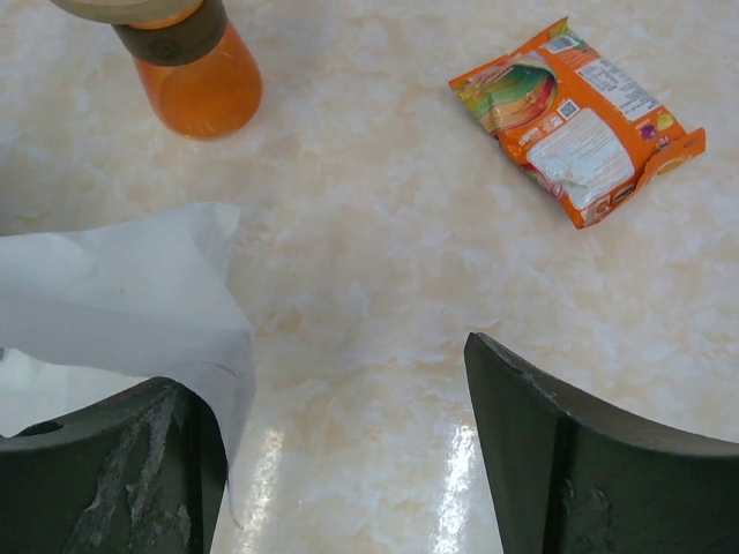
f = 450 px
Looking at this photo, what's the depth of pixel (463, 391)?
That's 0.314m.
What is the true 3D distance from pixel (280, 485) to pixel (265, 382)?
It's about 0.068m.
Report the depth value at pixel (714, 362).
0.322m or so.
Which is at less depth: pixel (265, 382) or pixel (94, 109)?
pixel (265, 382)
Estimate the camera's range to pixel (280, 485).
Pixel (280, 485) sits about 0.297m away.
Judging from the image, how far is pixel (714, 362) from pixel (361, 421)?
About 0.256m, straight-line.
